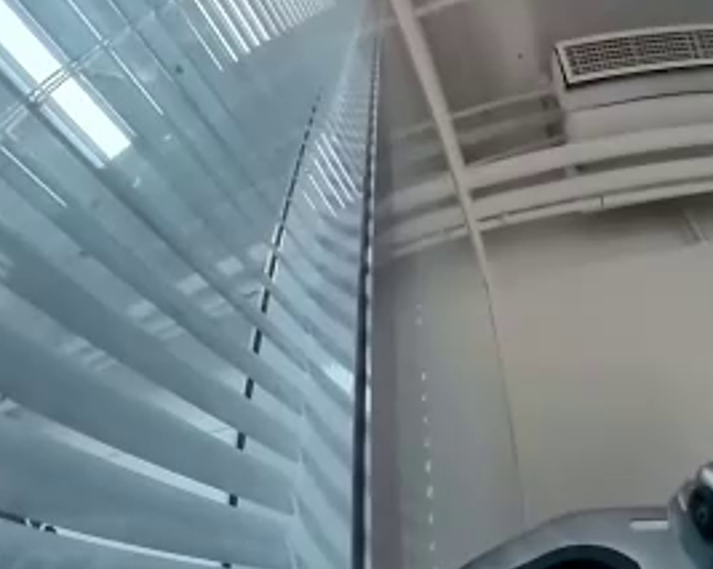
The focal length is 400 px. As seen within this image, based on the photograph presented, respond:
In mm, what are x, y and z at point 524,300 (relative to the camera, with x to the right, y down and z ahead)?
(780, 50, 1806)

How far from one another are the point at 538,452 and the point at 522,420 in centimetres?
15.0

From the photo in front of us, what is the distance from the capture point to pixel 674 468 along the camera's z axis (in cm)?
108.1

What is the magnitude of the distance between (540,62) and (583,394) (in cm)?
157.3

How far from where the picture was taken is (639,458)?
1159 mm

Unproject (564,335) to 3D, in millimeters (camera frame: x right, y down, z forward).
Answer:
(898, 186, 1608)

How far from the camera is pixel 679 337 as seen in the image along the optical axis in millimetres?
1381

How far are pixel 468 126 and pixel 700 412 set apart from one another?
5.353 ft

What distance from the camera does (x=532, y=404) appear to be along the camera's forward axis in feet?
4.81

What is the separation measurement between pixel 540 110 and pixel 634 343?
1181mm

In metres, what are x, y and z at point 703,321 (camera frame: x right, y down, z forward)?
(1.463, 0.069, 1.380)

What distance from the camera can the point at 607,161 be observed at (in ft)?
5.19

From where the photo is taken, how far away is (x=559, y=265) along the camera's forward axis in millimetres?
1858

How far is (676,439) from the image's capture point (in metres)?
1.14

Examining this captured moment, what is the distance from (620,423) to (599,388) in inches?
6.59

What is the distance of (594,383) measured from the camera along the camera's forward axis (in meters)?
1.42

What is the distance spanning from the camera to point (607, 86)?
1.50m
